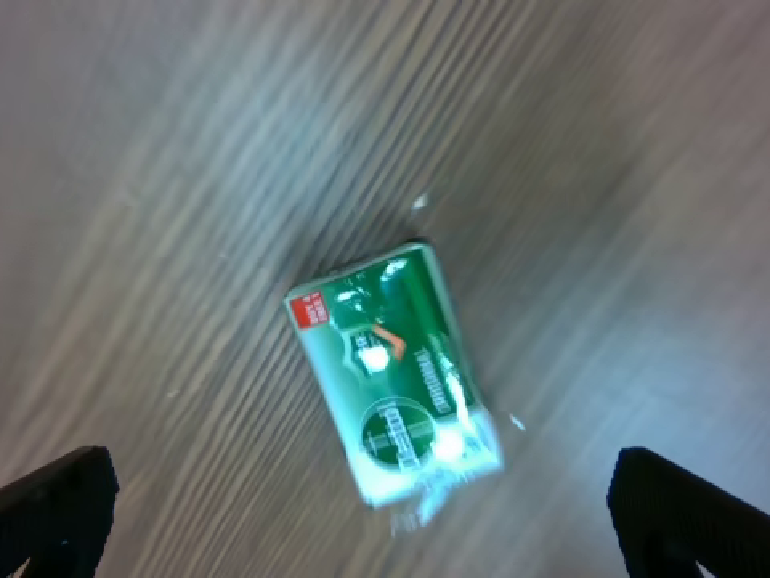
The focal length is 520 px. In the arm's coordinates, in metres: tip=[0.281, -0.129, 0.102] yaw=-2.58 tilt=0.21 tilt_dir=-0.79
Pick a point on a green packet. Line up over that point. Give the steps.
Green packet: pixel (371, 315)
Going straight down, the gripper lands at: (367, 329)
Error right in the image ≈ 0.000 m
Error up in the image ≈ 0.004 m
Image right, in the arm's axes = (cos(yaw), sin(yaw)) = (cos(-2.58), sin(-2.58)) = (-0.846, -0.533)
Image up, in the arm's axes = (-sin(yaw), cos(yaw)) = (0.533, -0.846)
Move = error right · image right + error up · image up = 0.000 · (-0.846, -0.533) + 0.004 · (0.533, -0.846) = (0.002, -0.003) m
Target = tip + move = (0.281, -0.129) + (0.002, -0.003) = (0.283, -0.132) m
Distance to move = √(0.002² + (-0.003)²) = 0.004 m
Lined up before the move (within 0.02 m)? 0.004 < 0.02, so yes
